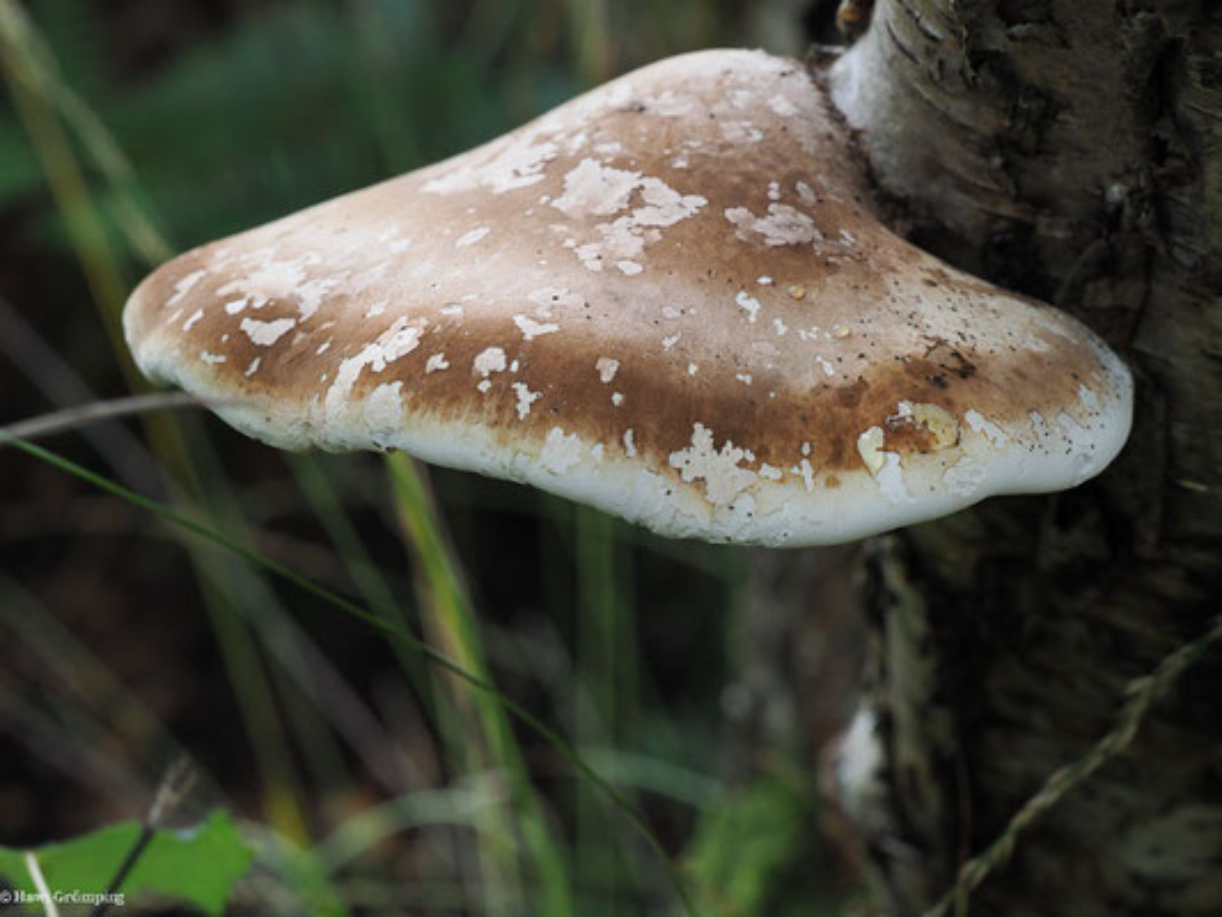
Query: From end to end, how long is the mushroom cap seen at (x=647, y=326)? Round it.
Result: 0.15 m.
Query: How far away from the viewer does the mushroom cap seen at (x=647, y=326) sit? Round it.
Result: 0.24 m.
